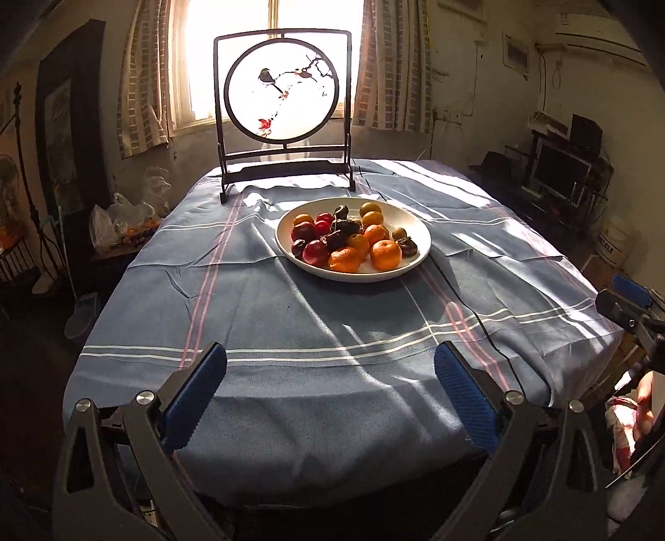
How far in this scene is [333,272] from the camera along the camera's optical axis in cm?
31.9

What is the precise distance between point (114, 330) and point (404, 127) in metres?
1.360

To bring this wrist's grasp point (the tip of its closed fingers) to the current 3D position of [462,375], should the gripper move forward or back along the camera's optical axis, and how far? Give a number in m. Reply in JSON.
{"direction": "back", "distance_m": 0.049}

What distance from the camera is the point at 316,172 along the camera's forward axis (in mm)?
677

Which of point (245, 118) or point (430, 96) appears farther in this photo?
point (430, 96)

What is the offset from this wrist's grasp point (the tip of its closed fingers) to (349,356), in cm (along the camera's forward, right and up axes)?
(13.3, 2.1, -5.4)

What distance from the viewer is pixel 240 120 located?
1.744ft

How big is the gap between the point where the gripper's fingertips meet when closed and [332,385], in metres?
0.120

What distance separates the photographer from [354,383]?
231 mm

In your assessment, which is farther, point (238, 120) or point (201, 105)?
point (201, 105)

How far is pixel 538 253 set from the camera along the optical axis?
0.422 meters

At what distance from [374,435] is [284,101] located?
2.280 feet

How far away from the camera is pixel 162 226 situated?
47.4cm

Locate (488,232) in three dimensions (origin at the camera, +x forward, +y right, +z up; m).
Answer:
(0.496, 0.358, 0.093)

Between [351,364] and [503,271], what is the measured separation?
308mm

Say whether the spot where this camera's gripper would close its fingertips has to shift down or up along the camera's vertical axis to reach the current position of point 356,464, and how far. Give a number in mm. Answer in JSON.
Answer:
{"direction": "down", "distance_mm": 117}

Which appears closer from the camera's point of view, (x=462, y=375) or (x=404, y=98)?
(x=462, y=375)

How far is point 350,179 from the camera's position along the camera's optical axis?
65.3 centimetres

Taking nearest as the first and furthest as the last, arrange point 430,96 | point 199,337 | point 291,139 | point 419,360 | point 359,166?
point 419,360, point 199,337, point 291,139, point 359,166, point 430,96

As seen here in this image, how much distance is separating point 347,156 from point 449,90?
3.578 feet

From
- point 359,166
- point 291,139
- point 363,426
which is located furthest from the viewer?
point 359,166

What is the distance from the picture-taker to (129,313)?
283 mm

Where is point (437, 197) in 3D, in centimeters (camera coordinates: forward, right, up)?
(64.1, 29.6, 20.9)

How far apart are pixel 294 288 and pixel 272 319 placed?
5.9 centimetres

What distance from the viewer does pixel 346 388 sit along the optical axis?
22.4cm

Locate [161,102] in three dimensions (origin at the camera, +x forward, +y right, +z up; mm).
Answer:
(852, -842, 851)

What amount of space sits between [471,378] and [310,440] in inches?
6.10
